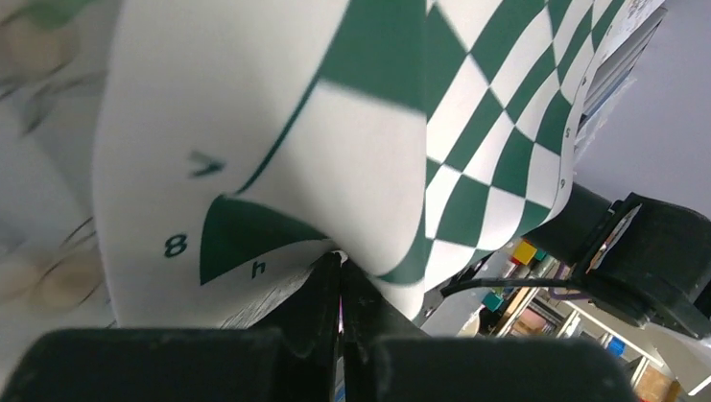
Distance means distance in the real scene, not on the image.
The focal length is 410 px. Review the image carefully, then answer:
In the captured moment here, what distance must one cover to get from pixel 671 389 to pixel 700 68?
453.8 cm

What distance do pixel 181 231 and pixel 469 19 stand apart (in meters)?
0.105

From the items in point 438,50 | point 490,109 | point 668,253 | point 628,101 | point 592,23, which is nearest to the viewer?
point 438,50

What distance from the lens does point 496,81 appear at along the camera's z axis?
0.578ft

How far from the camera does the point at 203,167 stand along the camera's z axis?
7.9 cm

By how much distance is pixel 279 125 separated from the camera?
3.40 inches

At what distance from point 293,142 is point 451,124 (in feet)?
0.299

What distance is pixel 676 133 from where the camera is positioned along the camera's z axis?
1.807 ft

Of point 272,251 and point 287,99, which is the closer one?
point 287,99

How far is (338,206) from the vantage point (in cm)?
11.2

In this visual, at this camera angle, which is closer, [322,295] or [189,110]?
[189,110]

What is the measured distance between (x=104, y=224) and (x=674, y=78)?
64.4 centimetres

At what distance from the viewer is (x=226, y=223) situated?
0.308 feet

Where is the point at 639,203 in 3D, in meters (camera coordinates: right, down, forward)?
(0.218, 0.002, 0.320)

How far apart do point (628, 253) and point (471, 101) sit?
208 millimetres

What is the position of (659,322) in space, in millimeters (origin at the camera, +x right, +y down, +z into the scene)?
(218, 88, 297)

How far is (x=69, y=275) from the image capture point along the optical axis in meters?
0.070

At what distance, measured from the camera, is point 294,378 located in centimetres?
4.4

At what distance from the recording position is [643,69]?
535mm

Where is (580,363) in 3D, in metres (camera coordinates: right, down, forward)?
(0.018, 0.013, 0.032)

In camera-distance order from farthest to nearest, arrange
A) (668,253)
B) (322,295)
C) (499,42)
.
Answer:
(668,253) → (499,42) → (322,295)

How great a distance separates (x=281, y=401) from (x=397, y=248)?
9.6 cm

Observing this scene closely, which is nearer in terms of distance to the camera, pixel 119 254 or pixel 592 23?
pixel 119 254
